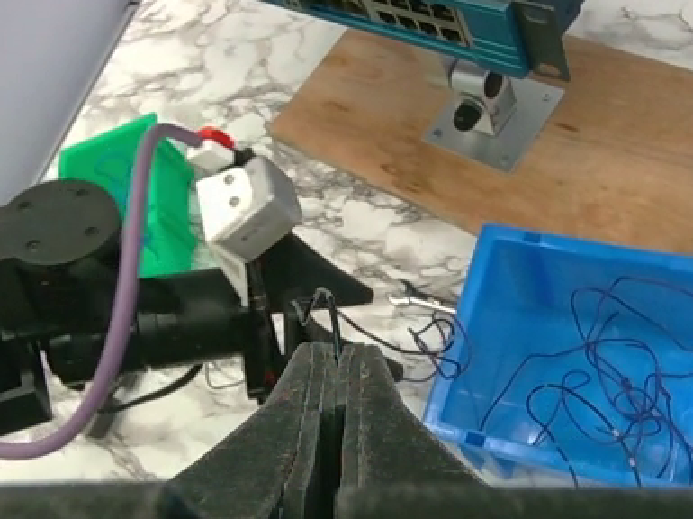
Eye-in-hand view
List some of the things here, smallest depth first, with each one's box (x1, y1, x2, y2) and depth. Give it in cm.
thin black cable: [337, 310, 472, 382], 60.0 cm
metal wrench: [387, 279, 457, 315], 62.4 cm
metal mounting bracket: [425, 61, 563, 171], 63.2 cm

